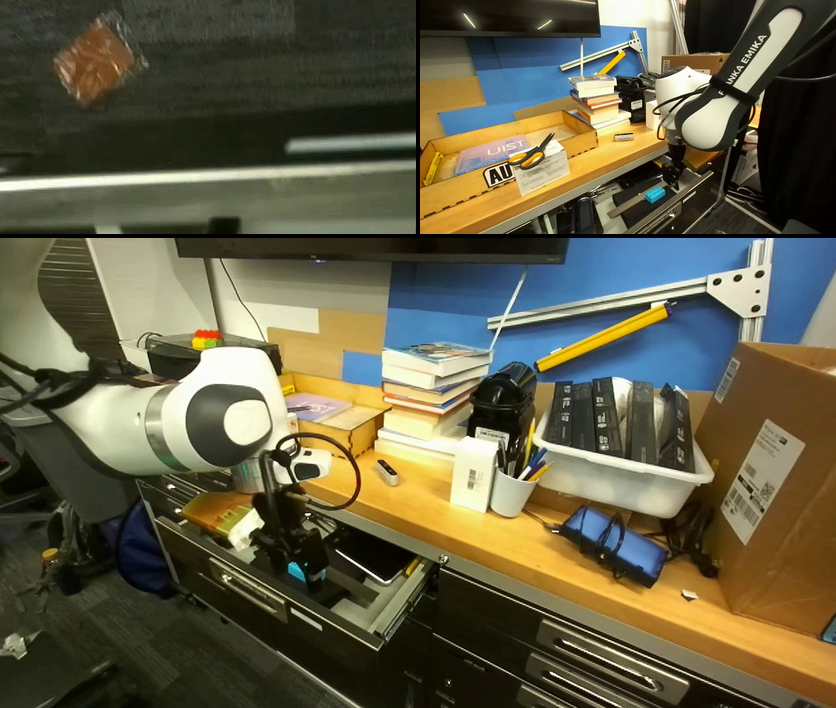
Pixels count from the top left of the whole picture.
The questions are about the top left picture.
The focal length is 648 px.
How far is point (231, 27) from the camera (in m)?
1.082
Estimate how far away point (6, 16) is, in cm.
115.6
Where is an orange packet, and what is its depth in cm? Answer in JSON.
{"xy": [97, 61], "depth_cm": 115.1}
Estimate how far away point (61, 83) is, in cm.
118.0
